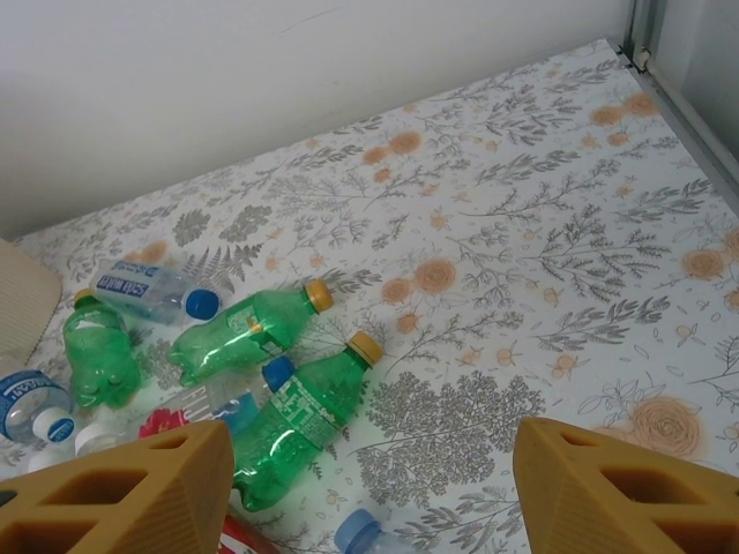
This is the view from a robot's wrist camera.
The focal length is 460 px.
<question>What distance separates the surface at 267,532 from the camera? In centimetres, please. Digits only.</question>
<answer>36.4</answer>
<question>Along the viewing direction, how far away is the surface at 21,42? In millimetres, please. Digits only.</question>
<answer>551</answer>
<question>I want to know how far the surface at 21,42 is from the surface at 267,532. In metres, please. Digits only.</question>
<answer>0.628</answer>
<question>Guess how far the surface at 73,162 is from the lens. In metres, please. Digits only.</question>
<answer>0.692</answer>
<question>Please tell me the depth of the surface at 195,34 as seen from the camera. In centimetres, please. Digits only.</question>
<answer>55.9</answer>
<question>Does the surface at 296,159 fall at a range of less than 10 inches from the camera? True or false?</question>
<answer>False.</answer>
